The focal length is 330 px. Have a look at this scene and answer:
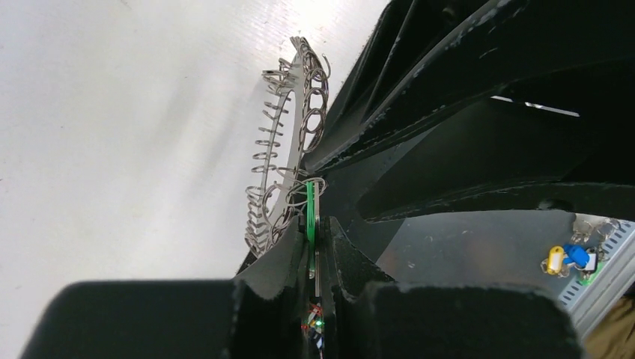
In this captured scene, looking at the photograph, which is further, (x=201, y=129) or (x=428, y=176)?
(x=201, y=129)

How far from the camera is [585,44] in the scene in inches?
2.43

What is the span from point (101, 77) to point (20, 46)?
2.75 inches

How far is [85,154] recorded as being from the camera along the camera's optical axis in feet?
1.13

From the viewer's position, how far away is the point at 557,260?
0.51 meters

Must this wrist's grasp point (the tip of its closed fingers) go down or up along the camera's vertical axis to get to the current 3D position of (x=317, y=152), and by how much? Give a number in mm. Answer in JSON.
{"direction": "up", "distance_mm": 31}

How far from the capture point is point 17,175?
0.34 metres

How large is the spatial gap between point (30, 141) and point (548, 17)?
0.44 meters

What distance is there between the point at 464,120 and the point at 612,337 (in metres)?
0.75

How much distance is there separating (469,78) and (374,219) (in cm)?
8.0

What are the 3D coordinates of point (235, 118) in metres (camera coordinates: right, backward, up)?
(-0.096, -0.361, 0.071)

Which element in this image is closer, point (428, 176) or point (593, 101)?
point (593, 101)

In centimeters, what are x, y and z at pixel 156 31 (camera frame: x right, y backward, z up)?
(-16.5, -32.2, 15.1)

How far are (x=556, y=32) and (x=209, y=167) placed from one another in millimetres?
356

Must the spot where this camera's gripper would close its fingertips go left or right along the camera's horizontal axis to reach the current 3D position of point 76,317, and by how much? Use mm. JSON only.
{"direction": "left", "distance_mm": 23}

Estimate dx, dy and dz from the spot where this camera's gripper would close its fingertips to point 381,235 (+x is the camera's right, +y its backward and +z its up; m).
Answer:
(0.082, -0.291, -0.054)

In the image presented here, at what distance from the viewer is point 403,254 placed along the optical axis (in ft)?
1.50

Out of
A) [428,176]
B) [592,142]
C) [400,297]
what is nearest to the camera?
[400,297]

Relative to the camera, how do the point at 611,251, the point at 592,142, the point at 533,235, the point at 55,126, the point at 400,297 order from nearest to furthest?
1. the point at 400,297
2. the point at 592,142
3. the point at 55,126
4. the point at 533,235
5. the point at 611,251

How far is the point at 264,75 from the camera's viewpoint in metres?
0.35

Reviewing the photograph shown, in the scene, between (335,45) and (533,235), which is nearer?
(335,45)

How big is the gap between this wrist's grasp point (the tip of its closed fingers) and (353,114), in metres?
0.05

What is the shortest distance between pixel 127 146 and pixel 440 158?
337 mm

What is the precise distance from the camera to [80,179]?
13.79 inches

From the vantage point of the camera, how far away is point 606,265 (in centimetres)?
53.8

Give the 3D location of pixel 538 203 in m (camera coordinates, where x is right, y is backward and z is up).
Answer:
(0.074, -0.110, -0.007)

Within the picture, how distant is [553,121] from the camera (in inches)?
4.24
